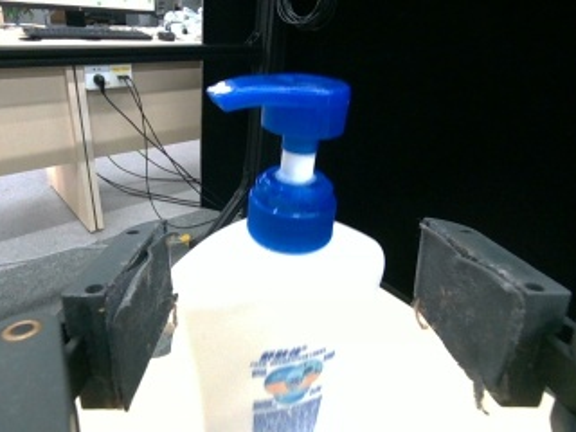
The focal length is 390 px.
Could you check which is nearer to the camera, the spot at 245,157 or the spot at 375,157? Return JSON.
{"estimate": "spot at 375,157"}
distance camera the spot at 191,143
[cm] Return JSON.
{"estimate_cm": 175.1}
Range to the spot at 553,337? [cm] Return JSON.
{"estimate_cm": 7.0}
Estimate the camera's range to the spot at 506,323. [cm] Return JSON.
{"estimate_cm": 7.4}
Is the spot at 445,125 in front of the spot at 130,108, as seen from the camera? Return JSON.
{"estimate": true}
